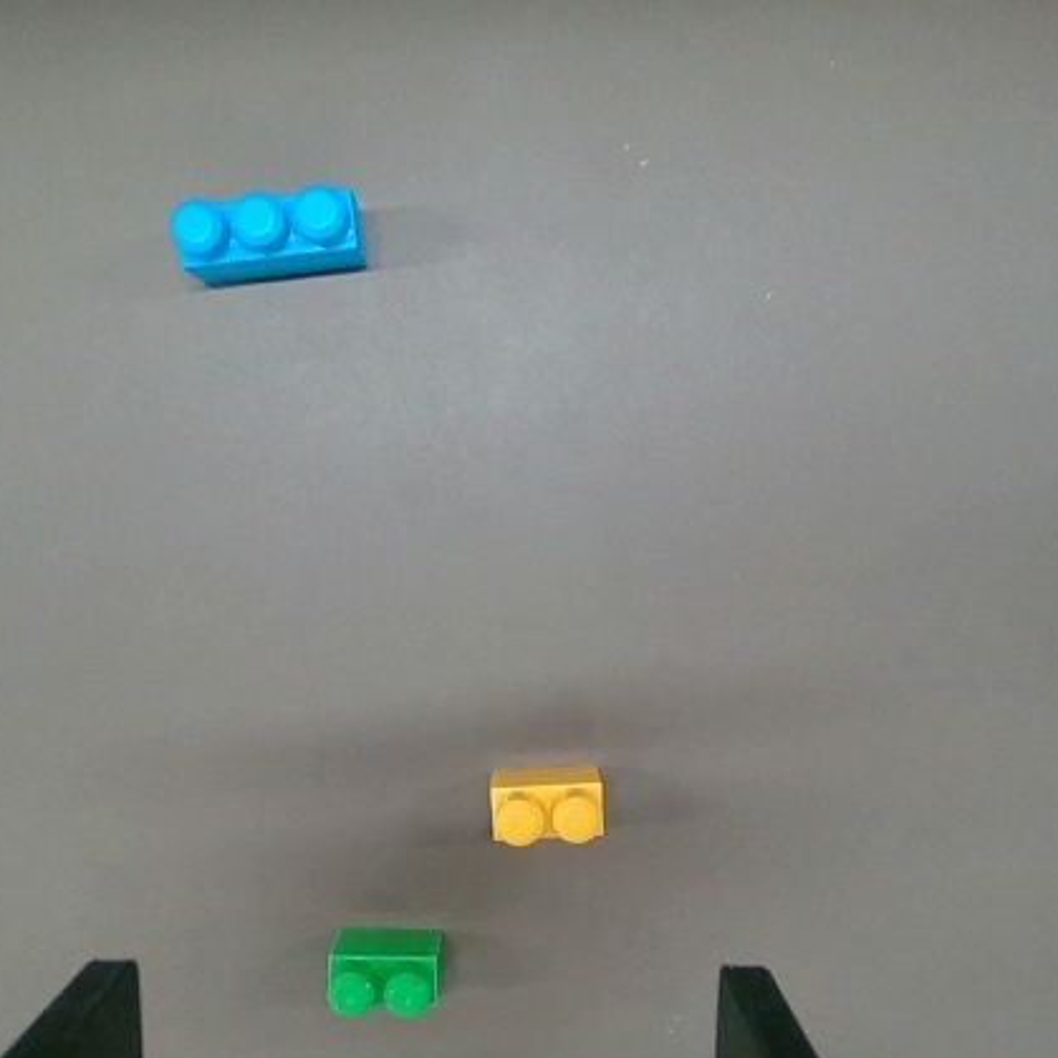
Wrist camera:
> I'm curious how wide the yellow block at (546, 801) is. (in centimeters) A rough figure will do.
4 centimeters
